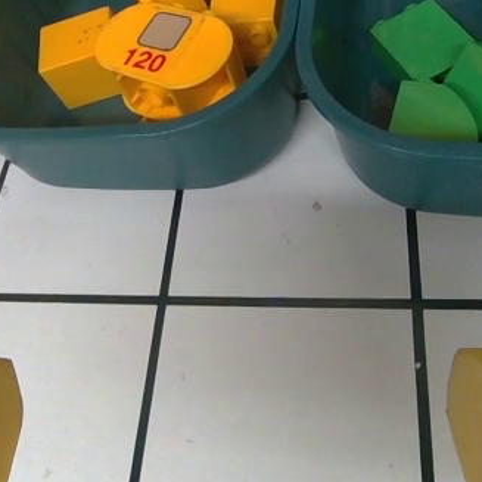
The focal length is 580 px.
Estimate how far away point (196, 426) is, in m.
0.211
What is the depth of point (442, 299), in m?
0.211
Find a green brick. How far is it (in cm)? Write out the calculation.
Pixel: (429, 109)
Edges: (396, 104), (471, 117)
Span in the image = sqrt((471 - 396)^2 + (117 - 104)^2) = 76 px
True span ≈ 2.6 cm
Depth = focal length * true span / span in the image = 580 * 2.6 / 76 = 19.8 cm
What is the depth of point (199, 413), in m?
0.213
